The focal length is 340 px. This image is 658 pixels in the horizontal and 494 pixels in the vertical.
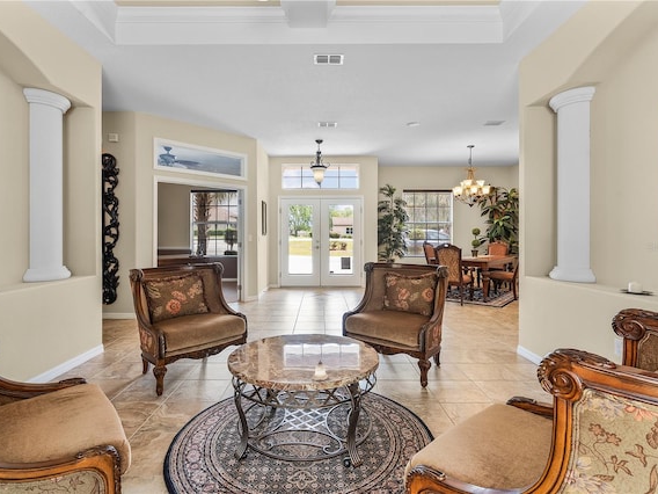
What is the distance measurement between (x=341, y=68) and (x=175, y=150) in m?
2.93

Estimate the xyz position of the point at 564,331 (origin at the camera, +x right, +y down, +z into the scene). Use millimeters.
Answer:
(2021, 721, 3018)

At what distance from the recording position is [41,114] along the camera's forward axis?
9.93 feet

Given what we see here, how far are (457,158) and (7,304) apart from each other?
25.6 ft

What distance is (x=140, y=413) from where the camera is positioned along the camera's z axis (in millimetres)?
2301

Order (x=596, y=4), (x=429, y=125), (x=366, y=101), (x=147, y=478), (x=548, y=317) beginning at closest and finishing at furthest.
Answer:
(x=147, y=478), (x=596, y=4), (x=548, y=317), (x=366, y=101), (x=429, y=125)

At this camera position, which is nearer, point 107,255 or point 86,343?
point 86,343

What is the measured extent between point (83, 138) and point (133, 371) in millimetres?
2341

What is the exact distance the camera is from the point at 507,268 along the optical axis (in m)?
7.34

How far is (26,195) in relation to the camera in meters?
3.01

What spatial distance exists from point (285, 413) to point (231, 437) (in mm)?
406

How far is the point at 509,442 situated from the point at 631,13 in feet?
9.50

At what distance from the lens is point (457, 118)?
5.23m

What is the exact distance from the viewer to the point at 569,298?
2.98 metres

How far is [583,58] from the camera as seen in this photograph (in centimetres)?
278

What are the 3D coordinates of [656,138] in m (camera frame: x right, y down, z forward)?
(2.37, -0.79, 2.57)

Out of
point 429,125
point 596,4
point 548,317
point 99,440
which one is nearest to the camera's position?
point 99,440

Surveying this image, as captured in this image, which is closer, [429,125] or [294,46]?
[294,46]

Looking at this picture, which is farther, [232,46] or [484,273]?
[484,273]

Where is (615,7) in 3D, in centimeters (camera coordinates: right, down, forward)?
(203, -170, 251)

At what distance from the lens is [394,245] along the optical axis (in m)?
8.00

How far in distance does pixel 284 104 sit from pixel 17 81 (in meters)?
2.75

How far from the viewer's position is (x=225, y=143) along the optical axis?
5784mm
